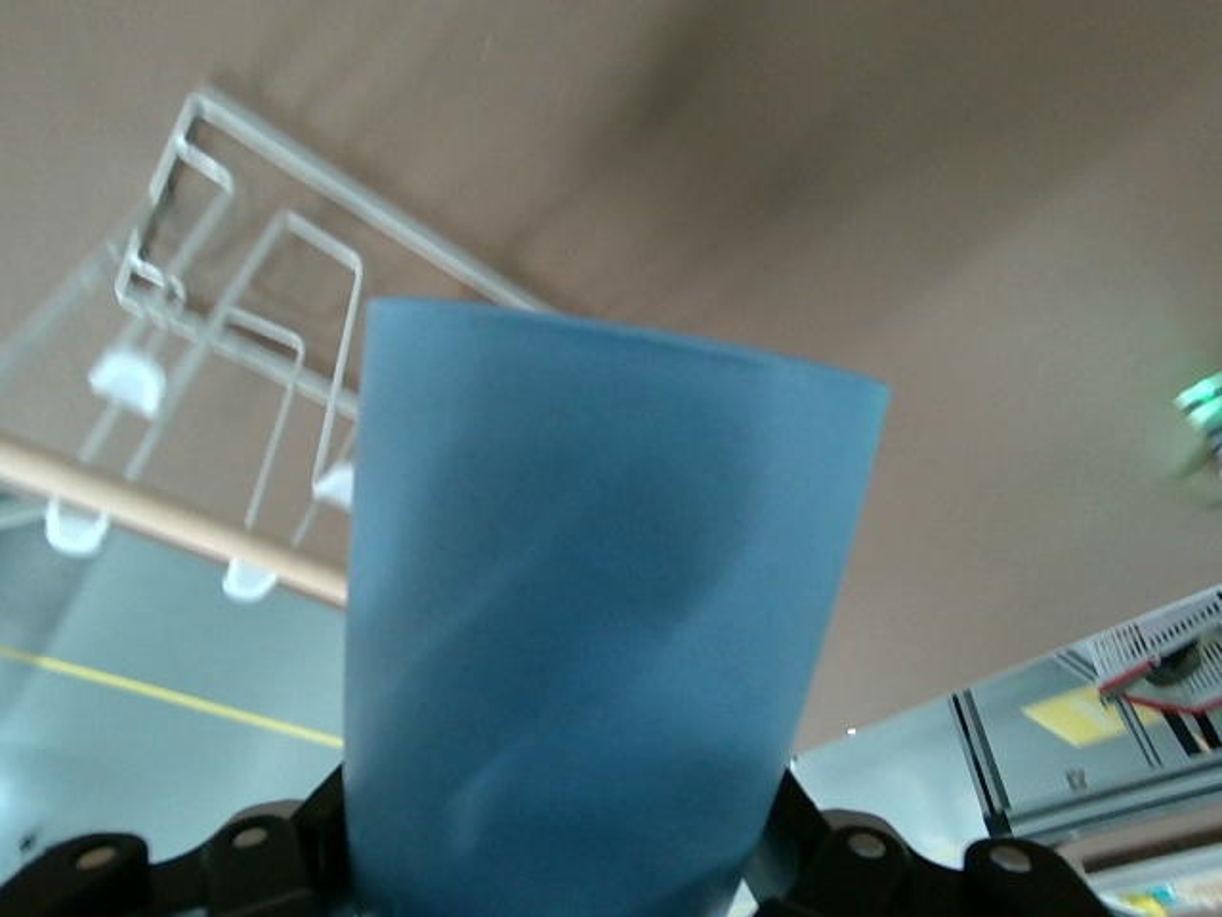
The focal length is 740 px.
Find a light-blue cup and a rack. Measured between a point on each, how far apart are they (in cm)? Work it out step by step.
Light-blue cup: at (592, 612), depth: about 13.3 cm
Rack: at (249, 306), depth: about 39.9 cm
Difference in the image plane: about 22.6 cm
Depth difference = 39.9 - 13.3 = 26.6 cm
Distance = sqrt(difference in the image plane^2 + depth difference^2) = sqrt(22.6^2 + 26.6^2) = 34.9 cm
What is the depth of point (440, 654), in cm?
13.8
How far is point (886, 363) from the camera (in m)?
0.437
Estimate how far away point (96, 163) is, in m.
0.343
